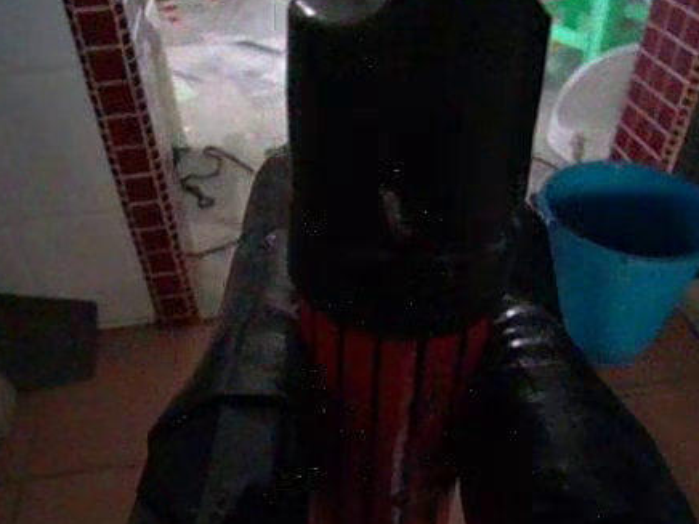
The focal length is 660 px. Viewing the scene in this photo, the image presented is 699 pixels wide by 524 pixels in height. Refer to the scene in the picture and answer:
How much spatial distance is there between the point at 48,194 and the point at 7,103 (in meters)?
0.147

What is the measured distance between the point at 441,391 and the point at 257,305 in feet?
0.071

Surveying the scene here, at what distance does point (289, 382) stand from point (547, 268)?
0.120 feet

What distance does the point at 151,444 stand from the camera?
0.207 feet

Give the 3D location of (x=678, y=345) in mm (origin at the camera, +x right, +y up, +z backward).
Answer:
(540, -137, -1089)

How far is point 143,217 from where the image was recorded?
3.232ft

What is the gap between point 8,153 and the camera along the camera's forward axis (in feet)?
2.930

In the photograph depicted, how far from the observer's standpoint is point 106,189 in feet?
3.122

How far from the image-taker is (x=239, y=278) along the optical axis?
7.9cm

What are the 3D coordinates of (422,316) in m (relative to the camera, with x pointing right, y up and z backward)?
(0.007, -0.005, -0.060)

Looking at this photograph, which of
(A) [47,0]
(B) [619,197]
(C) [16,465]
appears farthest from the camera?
(B) [619,197]

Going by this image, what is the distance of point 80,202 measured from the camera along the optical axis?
0.960 metres

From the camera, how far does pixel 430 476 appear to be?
0.077 metres

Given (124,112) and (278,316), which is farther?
(124,112)

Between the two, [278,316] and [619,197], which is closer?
[278,316]

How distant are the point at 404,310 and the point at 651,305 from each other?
1003 mm

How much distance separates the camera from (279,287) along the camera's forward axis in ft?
0.243

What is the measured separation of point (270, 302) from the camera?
72 millimetres

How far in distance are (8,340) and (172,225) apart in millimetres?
322

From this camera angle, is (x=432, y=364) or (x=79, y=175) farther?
(x=79, y=175)

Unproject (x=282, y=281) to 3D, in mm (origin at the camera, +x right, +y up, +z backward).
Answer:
(-8, -2, -75)

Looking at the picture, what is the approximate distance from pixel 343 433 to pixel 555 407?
2.3 centimetres

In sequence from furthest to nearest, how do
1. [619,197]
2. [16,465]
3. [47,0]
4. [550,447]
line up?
[619,197], [16,465], [47,0], [550,447]
